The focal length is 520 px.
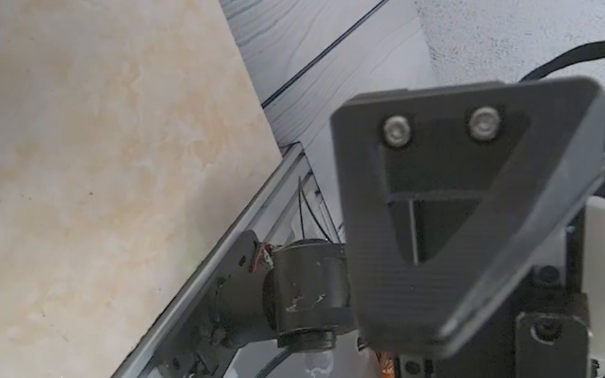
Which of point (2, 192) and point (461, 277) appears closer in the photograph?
point (461, 277)

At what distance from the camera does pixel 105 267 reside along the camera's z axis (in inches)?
15.69

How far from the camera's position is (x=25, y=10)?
0.385m

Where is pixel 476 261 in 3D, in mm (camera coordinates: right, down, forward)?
(31, 12, 91)

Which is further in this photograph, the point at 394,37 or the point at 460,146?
the point at 394,37

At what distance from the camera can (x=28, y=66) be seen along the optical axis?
0.376m

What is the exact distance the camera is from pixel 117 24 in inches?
18.54

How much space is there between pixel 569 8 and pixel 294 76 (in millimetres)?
353

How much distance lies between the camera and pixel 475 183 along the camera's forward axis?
0.411 ft

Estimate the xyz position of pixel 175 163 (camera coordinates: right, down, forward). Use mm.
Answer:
(-121, -20, 502)

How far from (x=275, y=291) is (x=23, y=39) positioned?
0.872 ft

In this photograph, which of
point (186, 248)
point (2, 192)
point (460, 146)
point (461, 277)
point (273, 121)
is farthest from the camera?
point (273, 121)

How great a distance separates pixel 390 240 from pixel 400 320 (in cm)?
2.0

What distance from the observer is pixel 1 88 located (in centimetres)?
35.3

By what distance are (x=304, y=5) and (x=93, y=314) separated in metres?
0.480

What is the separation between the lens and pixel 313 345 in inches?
17.56

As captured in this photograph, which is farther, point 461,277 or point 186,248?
point 186,248

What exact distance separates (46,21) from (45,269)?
177 millimetres

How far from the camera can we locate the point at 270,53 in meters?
0.747

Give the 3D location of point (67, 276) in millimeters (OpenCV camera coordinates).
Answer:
(-167, 60, 365)

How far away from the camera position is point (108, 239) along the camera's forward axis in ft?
1.335

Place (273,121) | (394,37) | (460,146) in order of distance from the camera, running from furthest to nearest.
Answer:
(273,121)
(394,37)
(460,146)

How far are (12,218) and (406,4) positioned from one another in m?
0.532
